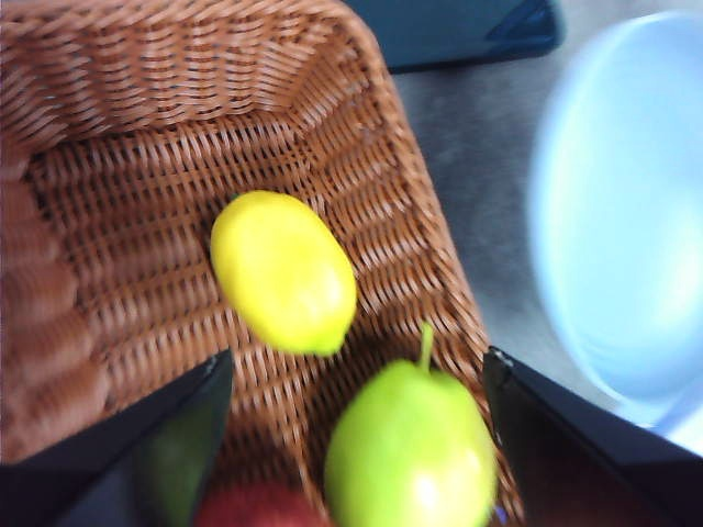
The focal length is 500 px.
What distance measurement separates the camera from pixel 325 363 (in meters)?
0.262

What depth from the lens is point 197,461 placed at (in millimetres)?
107

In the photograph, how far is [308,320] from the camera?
0.206 meters

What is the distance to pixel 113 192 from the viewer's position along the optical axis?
0.230 m

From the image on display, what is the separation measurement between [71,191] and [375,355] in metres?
0.166

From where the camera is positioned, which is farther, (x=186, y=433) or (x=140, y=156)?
(x=140, y=156)

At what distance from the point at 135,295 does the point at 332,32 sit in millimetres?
157

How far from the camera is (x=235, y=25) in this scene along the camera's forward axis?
8.80 inches

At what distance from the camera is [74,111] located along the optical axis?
21.7 cm

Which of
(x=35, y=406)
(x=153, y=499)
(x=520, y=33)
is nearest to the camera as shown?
(x=153, y=499)

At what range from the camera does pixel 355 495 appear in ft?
0.683

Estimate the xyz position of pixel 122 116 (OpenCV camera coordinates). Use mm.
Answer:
(-110, -68, 232)

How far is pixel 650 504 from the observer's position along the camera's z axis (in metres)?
0.070

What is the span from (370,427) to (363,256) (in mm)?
91

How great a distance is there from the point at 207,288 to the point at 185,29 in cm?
11.5

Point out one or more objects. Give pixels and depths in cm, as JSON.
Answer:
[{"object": "wicker basket", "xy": [131, 143], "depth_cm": 23.7}, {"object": "lemon", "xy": [282, 273], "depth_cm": 20.5}]

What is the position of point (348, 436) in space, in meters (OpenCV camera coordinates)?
(-0.005, 0.076, 0.220)

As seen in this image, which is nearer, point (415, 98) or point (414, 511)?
point (414, 511)
